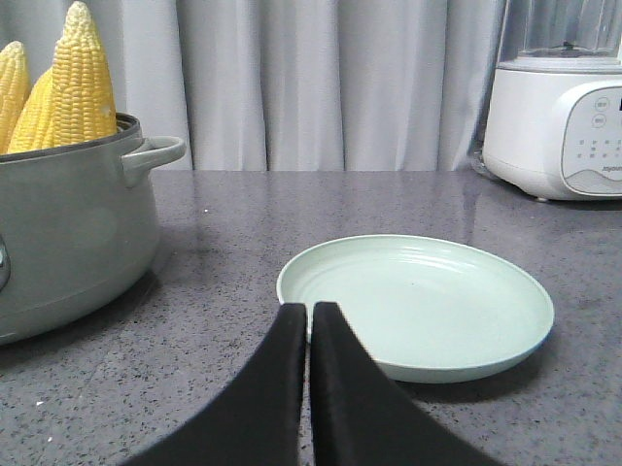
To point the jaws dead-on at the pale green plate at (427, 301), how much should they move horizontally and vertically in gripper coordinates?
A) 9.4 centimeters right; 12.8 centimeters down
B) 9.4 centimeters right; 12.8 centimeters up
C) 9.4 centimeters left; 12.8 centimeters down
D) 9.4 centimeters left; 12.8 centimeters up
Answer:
A) 9.4 centimeters right; 12.8 centimeters down
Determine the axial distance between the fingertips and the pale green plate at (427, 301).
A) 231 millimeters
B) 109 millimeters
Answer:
A) 231 millimeters
